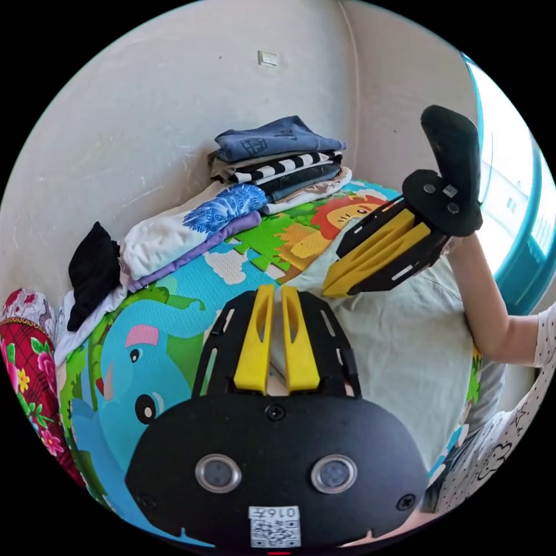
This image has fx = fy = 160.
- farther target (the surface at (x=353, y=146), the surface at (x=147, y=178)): the surface at (x=353, y=146)
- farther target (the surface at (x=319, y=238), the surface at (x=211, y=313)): the surface at (x=319, y=238)
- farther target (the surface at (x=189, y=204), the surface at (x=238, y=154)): the surface at (x=189, y=204)
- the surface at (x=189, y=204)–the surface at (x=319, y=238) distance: 50.6 centimeters
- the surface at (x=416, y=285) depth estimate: 25.9 centimeters
